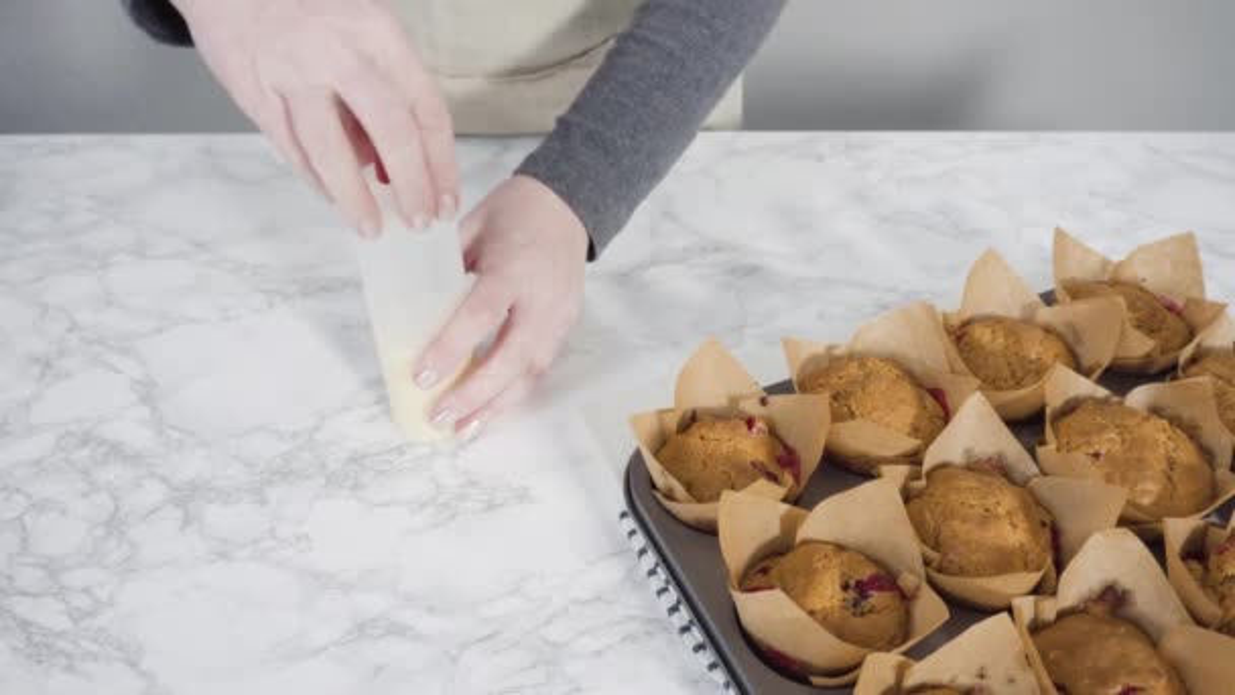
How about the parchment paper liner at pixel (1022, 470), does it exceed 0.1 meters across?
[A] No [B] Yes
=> A
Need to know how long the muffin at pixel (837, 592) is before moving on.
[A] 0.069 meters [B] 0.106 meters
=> A
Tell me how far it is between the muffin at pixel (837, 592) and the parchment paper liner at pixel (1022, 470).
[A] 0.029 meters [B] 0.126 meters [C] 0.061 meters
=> B
